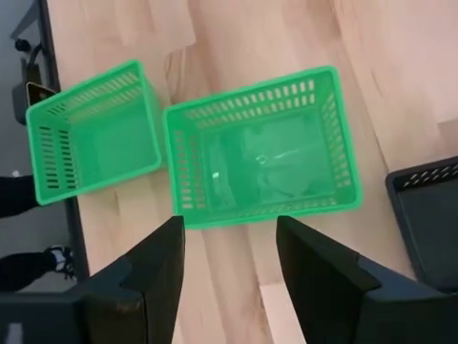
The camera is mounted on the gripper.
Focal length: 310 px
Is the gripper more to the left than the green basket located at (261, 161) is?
yep
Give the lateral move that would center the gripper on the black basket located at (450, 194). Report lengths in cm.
right 19.1
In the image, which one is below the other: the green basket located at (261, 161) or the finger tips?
the finger tips
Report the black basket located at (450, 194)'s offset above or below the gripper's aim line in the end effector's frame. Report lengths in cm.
down 4.8
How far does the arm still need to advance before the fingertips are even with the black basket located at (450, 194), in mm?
133
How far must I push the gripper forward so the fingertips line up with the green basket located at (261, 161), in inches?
7.7
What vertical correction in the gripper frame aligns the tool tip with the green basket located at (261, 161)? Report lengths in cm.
down 4.1
